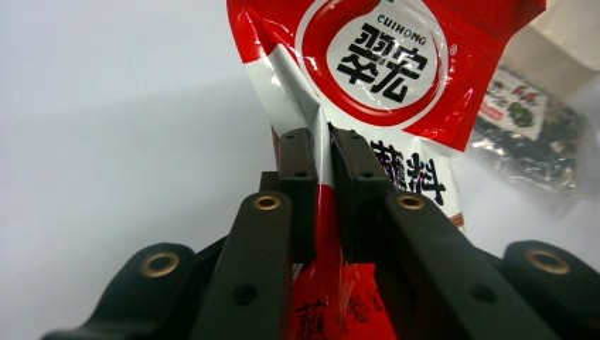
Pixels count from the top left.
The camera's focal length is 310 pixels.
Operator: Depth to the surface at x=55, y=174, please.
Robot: around 186mm
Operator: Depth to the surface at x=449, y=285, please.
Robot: around 51mm
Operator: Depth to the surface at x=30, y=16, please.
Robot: around 251mm
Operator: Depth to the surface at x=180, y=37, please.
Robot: around 284mm
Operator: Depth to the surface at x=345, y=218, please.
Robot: around 89mm
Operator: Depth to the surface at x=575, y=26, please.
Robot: around 464mm
